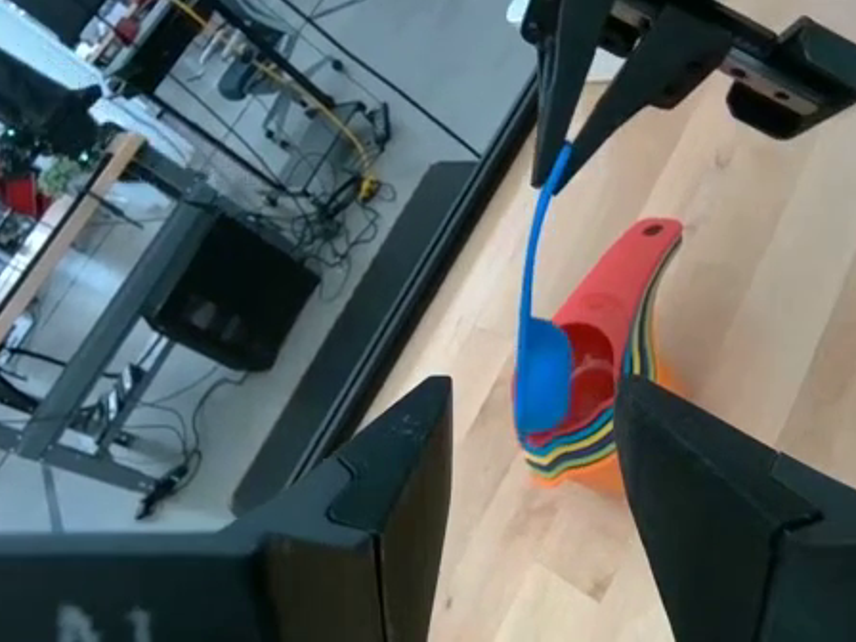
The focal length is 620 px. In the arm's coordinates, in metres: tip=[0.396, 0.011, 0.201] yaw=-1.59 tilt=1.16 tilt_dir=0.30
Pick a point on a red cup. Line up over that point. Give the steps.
Red cup: at (600, 344)
Going straight down, the gripper lands at: (820, 635)
Gap right in the image ≈ -0.045 m
Gap up in the image ≈ 0.123 m
Image right, in the arm's axes = (cos(yaw), sin(yaw)) = (cos(-1.59), sin(-1.59)) = (-0.019, -1.000)
Image up, in the arm's axes = (-sin(yaw), cos(yaw)) = (1.000, -0.019)
Move = gap right × image right + gap up × image up = -0.045 × (-0.019, -1.000) + 0.123 × (1.000, -0.019) = (0.124, 0.043) m
Target = tip + move = (0.396, 0.011) + (0.124, 0.043) = (0.520, 0.054) m
Length of the move = √(0.124² + 0.043²) = 0.131 m
Lined up before the move (within 0.02 m)? 0.131 ≥ 0.02, so no
